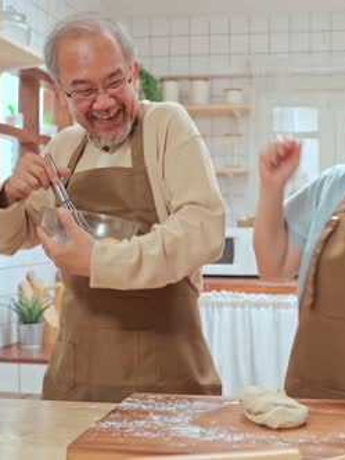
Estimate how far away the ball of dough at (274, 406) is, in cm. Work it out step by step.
Opposite edges: (240, 403), (308, 413)
Actual size ≈ 11.0 cm
Size in the image = √((308 − 240)² + (413 − 403)²) = 69 px
Focal length ≈ 720 px
Depth = focal length × actual size / size in the image = 720 × 11.0 / 69 = 114.8 cm
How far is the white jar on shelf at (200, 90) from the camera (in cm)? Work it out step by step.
Opposite edges: (200, 79), (200, 104)
Actual size ≈ 15.6 cm
Size in the image = 104 − 79 = 25 px
Depth = focal length × actual size / size in the image = 720 × 15.6 / 25 = 449.3 cm
